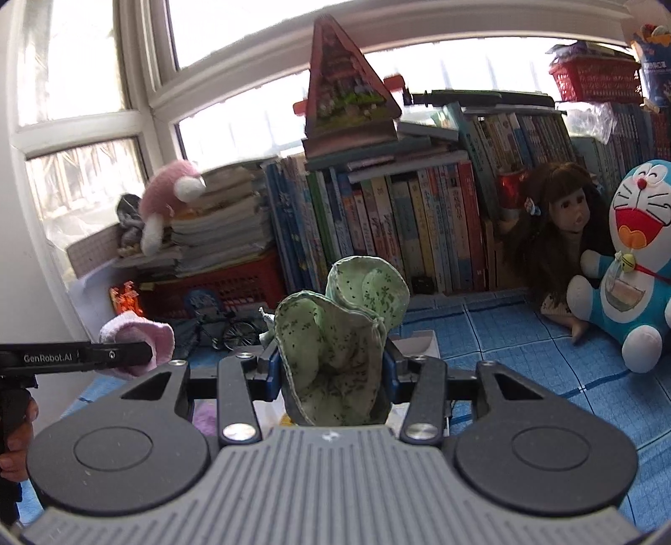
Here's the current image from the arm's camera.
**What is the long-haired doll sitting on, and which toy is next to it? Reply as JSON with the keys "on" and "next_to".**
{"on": "blue checked cloth", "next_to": "blue and white cat plush toy"}

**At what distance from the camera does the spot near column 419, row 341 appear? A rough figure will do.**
The depth is 396 mm.

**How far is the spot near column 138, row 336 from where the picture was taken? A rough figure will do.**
207 mm from the camera.

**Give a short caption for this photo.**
Gripper holding a green leafy-print cloth near books and toys

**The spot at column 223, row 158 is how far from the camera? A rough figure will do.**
Its depth is about 754 mm.

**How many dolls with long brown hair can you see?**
There is one doll with long brown hair.

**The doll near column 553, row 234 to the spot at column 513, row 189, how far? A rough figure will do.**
Roughly 104 mm in a straight line.

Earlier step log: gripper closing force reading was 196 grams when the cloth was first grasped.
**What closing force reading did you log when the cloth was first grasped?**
The logged closing force reading was 196 grams.

